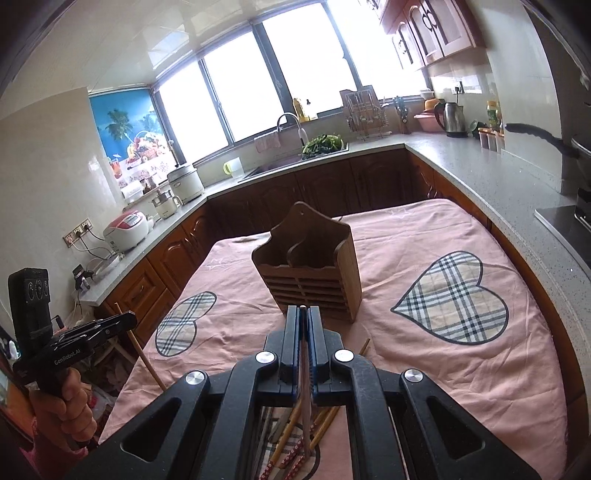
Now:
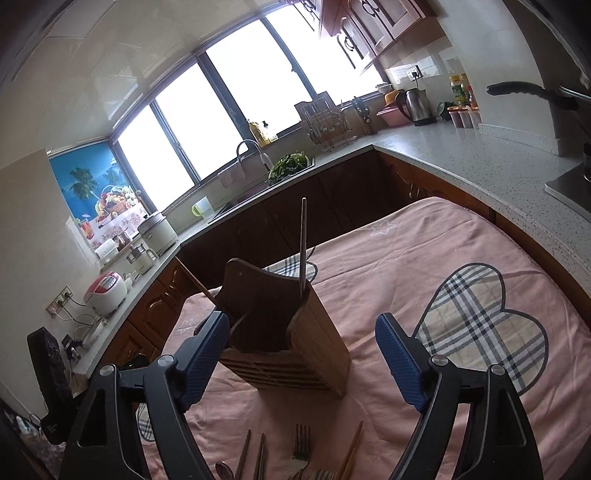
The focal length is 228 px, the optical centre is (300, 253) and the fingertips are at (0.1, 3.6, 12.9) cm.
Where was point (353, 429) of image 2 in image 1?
[362, 342]
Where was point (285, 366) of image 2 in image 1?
[322, 282]
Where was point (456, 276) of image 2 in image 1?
[448, 256]
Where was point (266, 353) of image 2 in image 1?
[312, 269]
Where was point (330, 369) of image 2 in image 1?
[351, 294]
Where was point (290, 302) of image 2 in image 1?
[333, 239]
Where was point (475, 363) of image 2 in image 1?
[452, 315]
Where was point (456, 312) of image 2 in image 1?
[443, 279]
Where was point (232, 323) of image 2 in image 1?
[289, 247]
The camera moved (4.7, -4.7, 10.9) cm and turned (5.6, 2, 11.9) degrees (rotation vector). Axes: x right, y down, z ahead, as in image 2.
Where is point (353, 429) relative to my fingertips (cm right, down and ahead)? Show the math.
In image 1: (362, 342)
Lens distortion: too large to triangulate
Estimated depth ≈ 19.0 cm
Right of the camera ≈ 5.8 cm
Down from the camera ≈ 19.4 cm
From the fingertips = (right, down, depth) - fingertips = (5.8, 19.4, 19.0) - (0.1, 3.6, 12.9) = (5.7, 15.8, 6.1) cm
Between the fingers? no
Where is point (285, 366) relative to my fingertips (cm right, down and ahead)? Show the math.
In image 1: (322, 282)
Lens distortion: too large to triangulate
Estimated depth ≈ 20.6 cm
Right of the camera ≈ -1.5 cm
Down from the camera ≈ 11.3 cm
From the fingertips = (right, down, depth) - fingertips = (-1.5, 11.3, 20.6) - (0.1, 3.6, 12.9) = (-1.6, 7.7, 7.7) cm
Between the fingers? no
